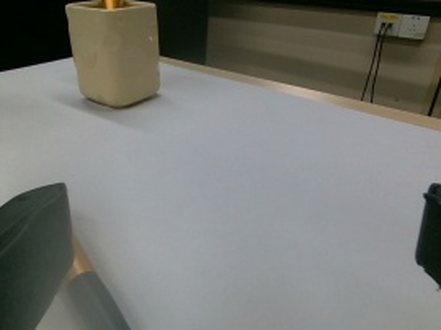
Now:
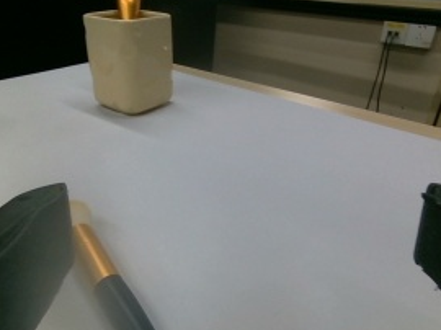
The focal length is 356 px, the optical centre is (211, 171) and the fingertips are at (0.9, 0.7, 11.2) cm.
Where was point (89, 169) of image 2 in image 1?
[72, 163]
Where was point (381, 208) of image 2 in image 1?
[377, 201]
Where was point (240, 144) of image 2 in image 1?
[230, 136]
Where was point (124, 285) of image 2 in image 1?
[100, 281]
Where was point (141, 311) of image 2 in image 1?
[116, 308]
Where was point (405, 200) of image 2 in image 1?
[403, 192]
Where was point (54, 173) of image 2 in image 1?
[39, 169]
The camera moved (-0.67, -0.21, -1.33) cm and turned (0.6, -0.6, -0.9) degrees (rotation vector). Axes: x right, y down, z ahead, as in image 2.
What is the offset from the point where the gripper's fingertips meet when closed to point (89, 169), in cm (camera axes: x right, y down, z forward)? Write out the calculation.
Match in image 1: (72, 163)
Lens distortion: small
Corrected for the turn = (72, 163) rotated by (-0.6, 0.6, 0.9) degrees = (76, 165)
Shift in x = 76 - 89 = -13 px
Pixels from centre = 76 - 211 = -135 px
Depth = (focal length * move right - pixels from centre * move ahead) / shift = (356 * (-0.67) - (-135) * (-1.33)) / (-13) = (-238.52 - 179.55) / (-13) = -418.07 / (-13) = 32.2 cm
Right of the camera = (x - centre x) * depth / focal length = (89 - 211) * 32.2 / 356 = -11.0 cm
Down from the camera = (y - centre y) * depth / focal length = (169 - 171) * 32.2 / 356 = -0.2 cm
Offset = (right, down, depth) - fingertips = (-11.0, -0.2, 32.2) - (0.9, 0.7, 11.2) = (-11.9, -0.9, 21.0) cm
Between the fingers? no
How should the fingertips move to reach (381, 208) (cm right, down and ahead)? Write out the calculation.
Match in image 1: (377, 201)
Lens distortion: small
Corrected for the turn = (377, 201) rotated by (-0.6, 0.6, 0.9) degrees = (381, 208)
Shift in x = 381 - 381 = 0 px, too small to triangulate
Depth ~ 27.4 cm
Right of the camera = (x - centre x) * depth / focal length = (381 - 211) * 27.4 / 356 = 13.1 cm
Down from the camera = (y - centre y) * depth / focal length = (208 - 171) * 27.4 / 356 = 2.8 cm
Offset = (right, down, depth) - fingertips = (13.1, 2.8, 27.4) - (0.9, 0.7, 11.2) = (12.2, 2.1, 16.2) cm
Between the fingers? no
